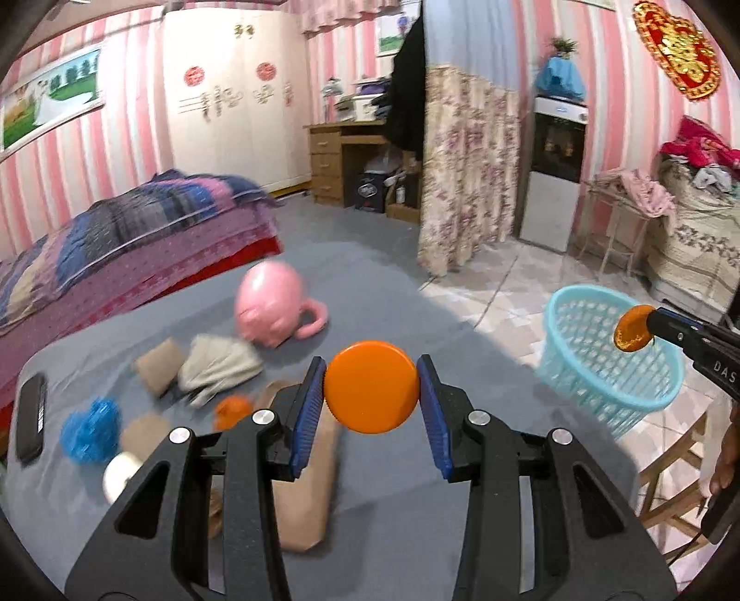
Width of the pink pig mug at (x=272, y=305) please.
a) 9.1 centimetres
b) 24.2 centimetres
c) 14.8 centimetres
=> a
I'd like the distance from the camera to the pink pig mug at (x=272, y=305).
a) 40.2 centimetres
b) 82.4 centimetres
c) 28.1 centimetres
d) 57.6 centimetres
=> c
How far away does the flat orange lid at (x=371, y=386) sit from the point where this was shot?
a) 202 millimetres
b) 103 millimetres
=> b
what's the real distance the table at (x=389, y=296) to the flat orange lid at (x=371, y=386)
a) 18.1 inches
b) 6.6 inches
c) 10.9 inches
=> c
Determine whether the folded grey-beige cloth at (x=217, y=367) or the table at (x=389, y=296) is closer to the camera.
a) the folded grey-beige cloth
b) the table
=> a
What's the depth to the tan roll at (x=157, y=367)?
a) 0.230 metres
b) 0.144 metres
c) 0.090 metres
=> a
